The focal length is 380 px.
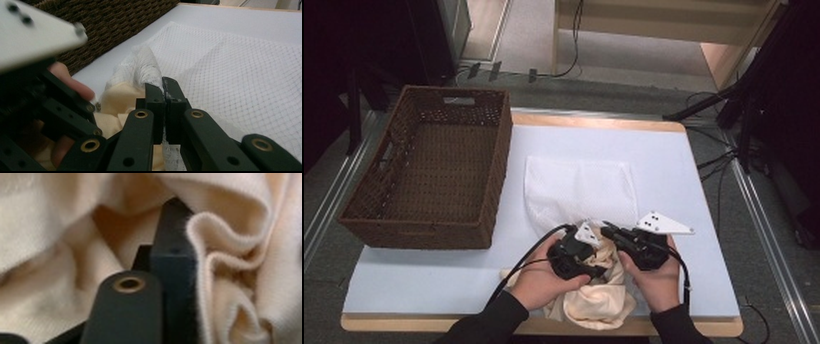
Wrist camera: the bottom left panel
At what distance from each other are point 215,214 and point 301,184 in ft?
0.073

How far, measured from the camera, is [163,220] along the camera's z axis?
0.089 metres

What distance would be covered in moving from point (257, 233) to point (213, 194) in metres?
0.014

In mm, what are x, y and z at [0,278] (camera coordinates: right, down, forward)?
(-34, 4, 94)

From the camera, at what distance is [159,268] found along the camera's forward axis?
0.252 ft

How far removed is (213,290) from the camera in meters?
0.079

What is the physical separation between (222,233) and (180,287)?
0.015 m

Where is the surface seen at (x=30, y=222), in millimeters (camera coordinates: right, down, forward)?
(-26, -8, 89)

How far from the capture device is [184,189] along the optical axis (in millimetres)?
89

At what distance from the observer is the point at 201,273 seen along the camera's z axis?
0.077 meters

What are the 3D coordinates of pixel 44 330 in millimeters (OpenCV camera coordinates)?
(-23, 16, 92)

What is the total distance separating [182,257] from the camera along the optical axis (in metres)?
0.075

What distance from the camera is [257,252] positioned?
0.271 feet

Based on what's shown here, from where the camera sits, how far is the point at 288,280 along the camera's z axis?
0.076 metres

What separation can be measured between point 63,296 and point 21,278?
1.0 cm

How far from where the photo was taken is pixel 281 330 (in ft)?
0.246

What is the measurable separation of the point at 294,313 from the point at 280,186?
29 millimetres
